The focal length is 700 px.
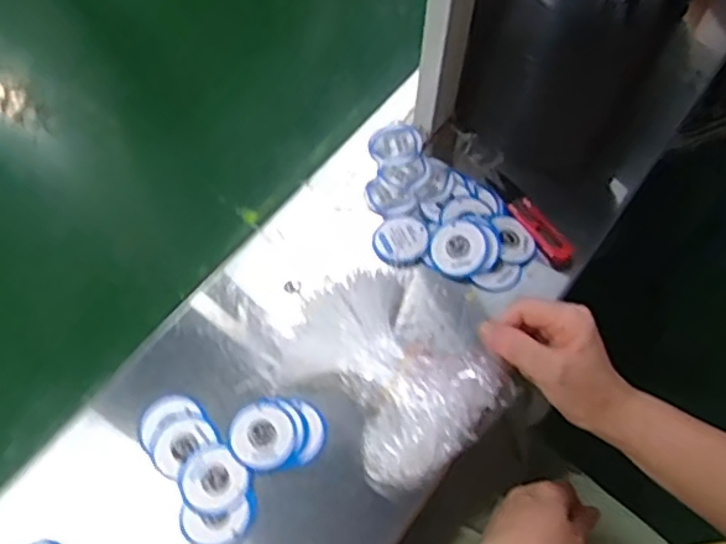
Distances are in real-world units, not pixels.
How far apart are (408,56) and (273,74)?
13.7 centimetres

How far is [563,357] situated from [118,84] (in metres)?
0.51

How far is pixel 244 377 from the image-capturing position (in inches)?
20.60

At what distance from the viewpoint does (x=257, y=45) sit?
29.46 inches

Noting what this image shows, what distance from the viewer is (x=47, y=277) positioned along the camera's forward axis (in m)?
0.61

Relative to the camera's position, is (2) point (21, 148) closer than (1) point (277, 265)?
No

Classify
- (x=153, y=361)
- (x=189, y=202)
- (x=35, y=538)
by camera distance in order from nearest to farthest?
(x=35, y=538)
(x=153, y=361)
(x=189, y=202)

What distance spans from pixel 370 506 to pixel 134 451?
172mm

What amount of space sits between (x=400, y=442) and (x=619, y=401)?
148 mm

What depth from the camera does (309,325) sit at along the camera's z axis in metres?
0.52

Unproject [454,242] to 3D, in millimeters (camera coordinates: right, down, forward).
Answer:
(75, -24, 571)

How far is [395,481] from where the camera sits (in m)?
0.47

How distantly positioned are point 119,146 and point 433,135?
0.974ft

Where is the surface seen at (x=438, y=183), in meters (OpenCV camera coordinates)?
(0.066, -0.077, 0.611)

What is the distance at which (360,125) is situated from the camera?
0.66 meters

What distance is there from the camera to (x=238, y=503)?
1.560 ft

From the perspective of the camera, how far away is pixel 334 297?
535 mm

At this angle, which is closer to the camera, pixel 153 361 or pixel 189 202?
pixel 153 361

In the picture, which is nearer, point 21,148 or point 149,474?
point 149,474

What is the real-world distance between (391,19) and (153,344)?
436 millimetres

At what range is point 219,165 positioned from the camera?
0.65 meters

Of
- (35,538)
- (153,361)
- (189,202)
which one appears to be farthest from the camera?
(189,202)

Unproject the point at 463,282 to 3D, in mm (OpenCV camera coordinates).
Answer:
(81, 8, 564)
